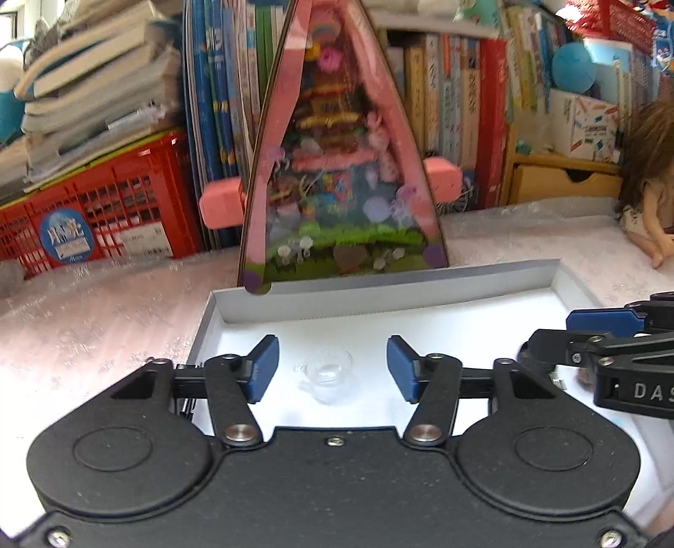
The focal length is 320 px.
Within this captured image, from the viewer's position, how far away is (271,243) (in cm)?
24.2

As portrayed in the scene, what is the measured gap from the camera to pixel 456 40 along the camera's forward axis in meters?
0.278

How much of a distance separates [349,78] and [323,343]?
18.5 cm

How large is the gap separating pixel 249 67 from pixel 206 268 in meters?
0.206

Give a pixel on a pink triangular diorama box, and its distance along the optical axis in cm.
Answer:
(341, 169), 22.8 cm

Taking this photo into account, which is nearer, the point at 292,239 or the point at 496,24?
the point at 292,239

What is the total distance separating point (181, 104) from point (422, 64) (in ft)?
0.888

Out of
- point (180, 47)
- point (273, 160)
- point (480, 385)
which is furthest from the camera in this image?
point (180, 47)

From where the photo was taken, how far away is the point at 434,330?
222 millimetres

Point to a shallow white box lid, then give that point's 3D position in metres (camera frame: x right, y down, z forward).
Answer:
(379, 291), at (0.033, 0.019, 0.234)

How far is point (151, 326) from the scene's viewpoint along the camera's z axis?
23.7 centimetres

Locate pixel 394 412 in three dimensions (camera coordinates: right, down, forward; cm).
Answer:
(3.5, 8.8, 17.3)

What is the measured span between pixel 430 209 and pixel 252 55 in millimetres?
222

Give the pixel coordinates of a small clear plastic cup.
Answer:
[327,373]

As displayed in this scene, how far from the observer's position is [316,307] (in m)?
0.237

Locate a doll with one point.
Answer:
(645, 181)

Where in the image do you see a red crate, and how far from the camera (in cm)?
[97,219], 28.4 cm

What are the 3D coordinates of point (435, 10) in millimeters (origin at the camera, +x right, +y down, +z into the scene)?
(118, -300, 264)

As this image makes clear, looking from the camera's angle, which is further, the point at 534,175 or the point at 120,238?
the point at 534,175

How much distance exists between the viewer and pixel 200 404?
172mm

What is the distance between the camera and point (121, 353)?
0.694 ft

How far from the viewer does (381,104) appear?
19.0cm
